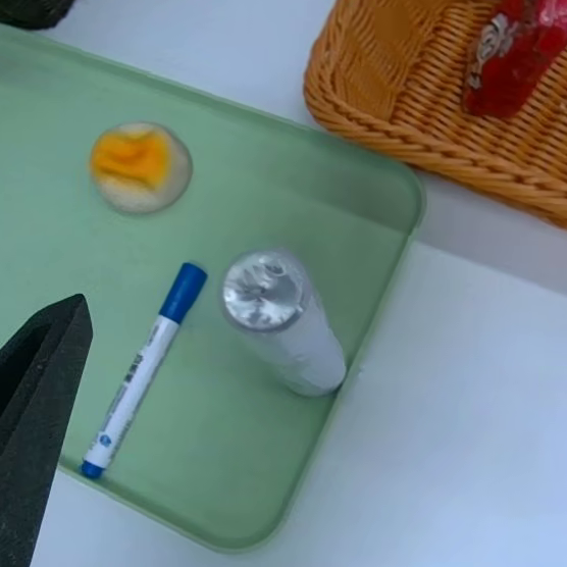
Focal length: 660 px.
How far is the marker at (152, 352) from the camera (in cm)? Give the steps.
Real span ≈ 14.7 cm
Edge pixels: (88, 478), (197, 266)
Apparent span = √((197 − 88)² + (478 − 266)²) = 238 px
Depth = focal length × real span ÷ apparent span = 660 × 14.7 ÷ 238 = 40.8 cm
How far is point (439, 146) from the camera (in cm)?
34.0
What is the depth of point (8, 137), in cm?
48.6
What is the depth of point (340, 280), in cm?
42.3
